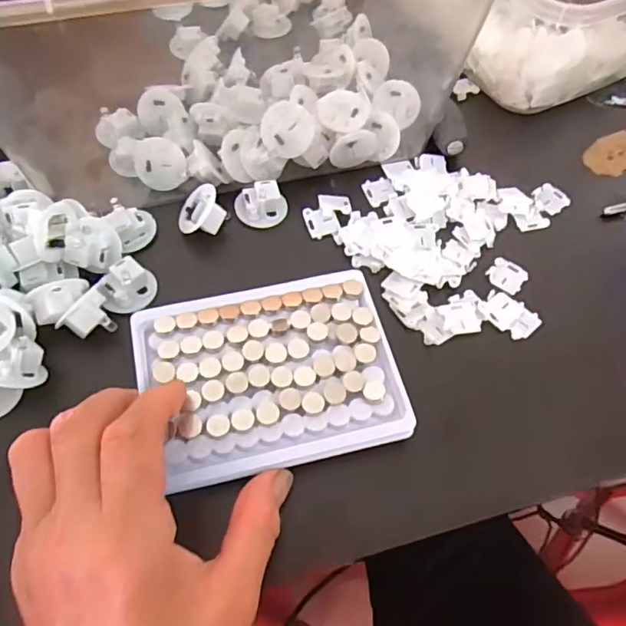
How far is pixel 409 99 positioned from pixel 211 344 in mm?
226

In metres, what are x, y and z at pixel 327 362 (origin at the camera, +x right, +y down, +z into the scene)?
(0.007, 0.025, 0.282)

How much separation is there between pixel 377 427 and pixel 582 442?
0.109 m

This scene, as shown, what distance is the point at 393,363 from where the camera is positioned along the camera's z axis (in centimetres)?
28.5

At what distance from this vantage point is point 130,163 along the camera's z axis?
0.359 meters

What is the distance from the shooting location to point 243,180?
35.6cm

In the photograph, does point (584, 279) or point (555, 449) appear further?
point (584, 279)

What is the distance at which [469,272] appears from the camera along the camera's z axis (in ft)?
1.088

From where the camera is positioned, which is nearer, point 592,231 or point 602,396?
point 602,396

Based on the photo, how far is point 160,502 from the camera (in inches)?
8.20

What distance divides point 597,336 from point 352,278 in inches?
5.83

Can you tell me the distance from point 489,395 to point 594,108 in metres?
0.266

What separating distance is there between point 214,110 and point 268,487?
247 mm

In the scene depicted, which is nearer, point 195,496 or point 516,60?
point 195,496

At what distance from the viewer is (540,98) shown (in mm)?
396

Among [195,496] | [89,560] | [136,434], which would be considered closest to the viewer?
[89,560]

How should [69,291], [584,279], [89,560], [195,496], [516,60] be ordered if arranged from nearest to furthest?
[89,560], [195,496], [69,291], [584,279], [516,60]

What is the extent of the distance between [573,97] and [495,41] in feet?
0.245

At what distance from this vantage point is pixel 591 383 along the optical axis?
1.001 feet

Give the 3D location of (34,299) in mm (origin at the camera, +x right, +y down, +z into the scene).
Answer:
(-149, -7, 293)

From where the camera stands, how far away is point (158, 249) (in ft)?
1.113

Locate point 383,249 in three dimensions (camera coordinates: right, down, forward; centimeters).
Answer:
(4.3, -3.9, 33.4)

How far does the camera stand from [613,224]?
14.27 inches
